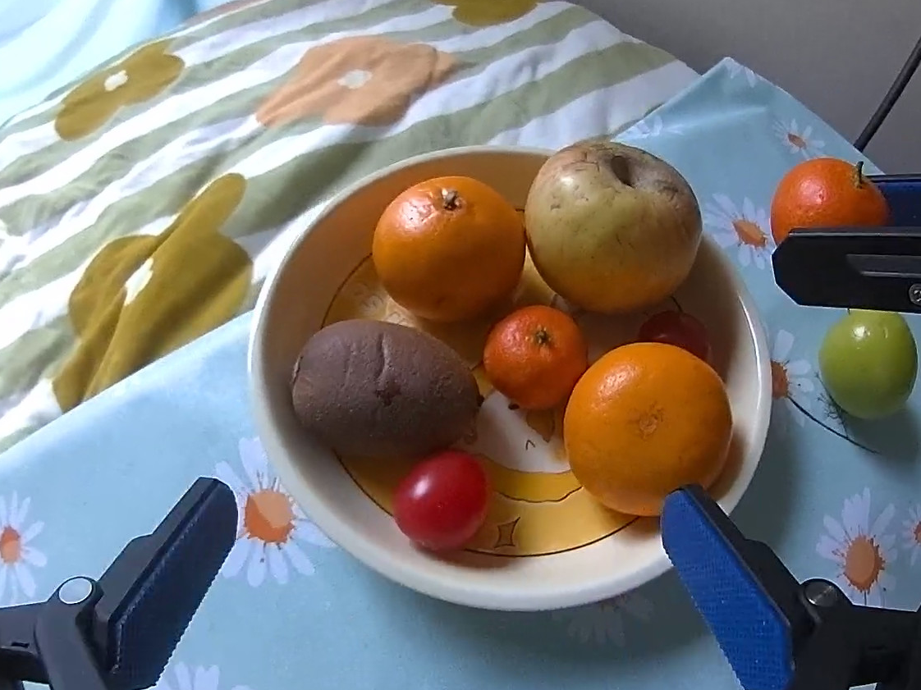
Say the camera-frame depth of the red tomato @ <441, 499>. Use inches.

Relative to the camera, the red tomato @ <441, 499> sits at a depth of 5.8 in.

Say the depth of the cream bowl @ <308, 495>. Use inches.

Relative to the camera, the cream bowl @ <308, 495> sits at a depth of 5.7 in.

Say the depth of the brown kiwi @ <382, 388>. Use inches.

Relative to the camera, the brown kiwi @ <382, 388> sits at a depth of 6.1 in.

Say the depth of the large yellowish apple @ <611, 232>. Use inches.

Relative to the camera, the large yellowish apple @ <611, 232> sits at a depth of 6.4 in.

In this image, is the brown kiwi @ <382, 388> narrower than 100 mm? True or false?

True

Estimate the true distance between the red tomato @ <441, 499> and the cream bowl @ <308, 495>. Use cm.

distance from the red tomato @ <441, 499> to the cream bowl @ <308, 495> is roughly 4.0 cm

